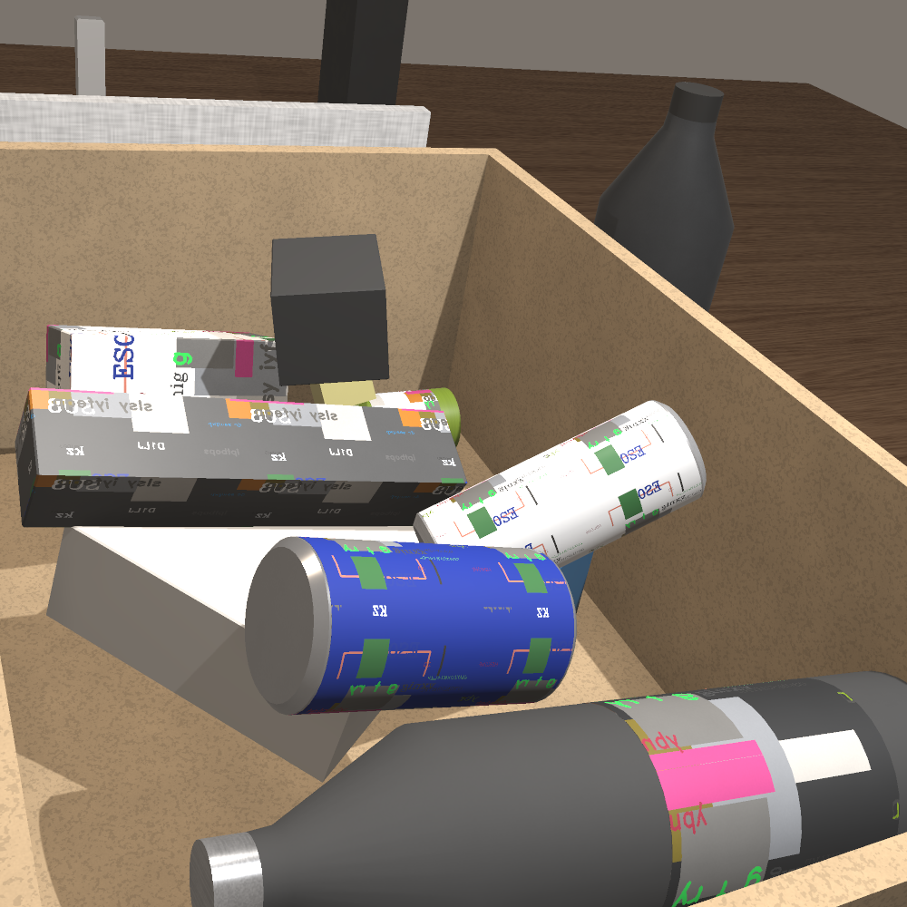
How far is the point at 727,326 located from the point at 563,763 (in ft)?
9.967

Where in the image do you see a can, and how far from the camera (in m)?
(405,626), 0.409 m

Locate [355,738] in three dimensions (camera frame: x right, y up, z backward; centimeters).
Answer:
(-4.5, -13.0, -50.9)

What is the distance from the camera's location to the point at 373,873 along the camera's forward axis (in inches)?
14.11

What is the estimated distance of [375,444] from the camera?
545 mm

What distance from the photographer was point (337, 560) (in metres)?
0.407

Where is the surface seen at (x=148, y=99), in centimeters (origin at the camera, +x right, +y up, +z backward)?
(-28.5, 33.1, -104.2)

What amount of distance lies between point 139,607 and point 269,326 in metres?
0.354

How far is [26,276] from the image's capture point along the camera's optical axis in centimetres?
71.4

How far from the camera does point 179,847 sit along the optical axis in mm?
533

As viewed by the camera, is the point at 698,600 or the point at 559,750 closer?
the point at 559,750

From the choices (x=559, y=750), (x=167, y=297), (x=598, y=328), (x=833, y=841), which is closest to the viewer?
(x=559, y=750)

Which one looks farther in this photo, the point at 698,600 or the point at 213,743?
the point at 698,600

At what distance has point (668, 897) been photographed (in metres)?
0.397

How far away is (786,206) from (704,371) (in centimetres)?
404.1

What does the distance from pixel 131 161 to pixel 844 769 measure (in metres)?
0.539

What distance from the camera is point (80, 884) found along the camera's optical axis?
50.8 centimetres

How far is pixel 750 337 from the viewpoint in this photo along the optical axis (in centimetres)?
324.2
